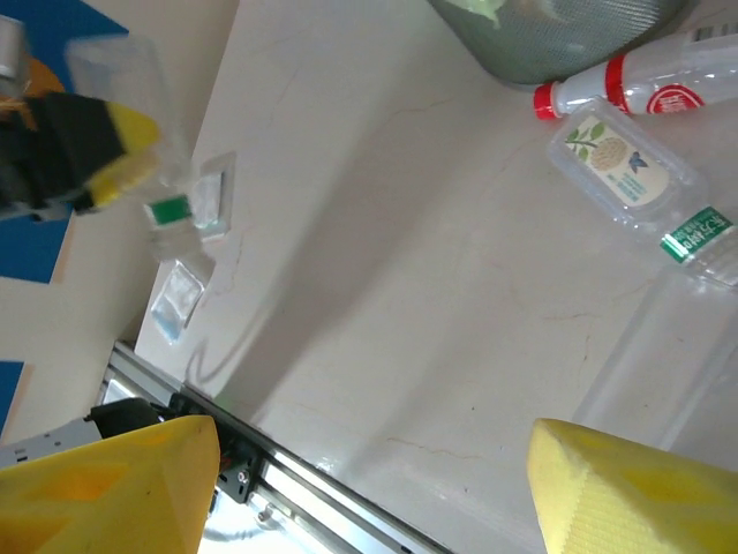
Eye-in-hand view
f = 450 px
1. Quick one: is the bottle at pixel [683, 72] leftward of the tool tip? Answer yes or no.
No.
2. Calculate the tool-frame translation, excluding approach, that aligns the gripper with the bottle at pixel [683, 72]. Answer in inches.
Move the gripper 8.6 inches right and 2.3 inches up.
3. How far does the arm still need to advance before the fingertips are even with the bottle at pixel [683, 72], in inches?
11.0 inches in the pointing direction.
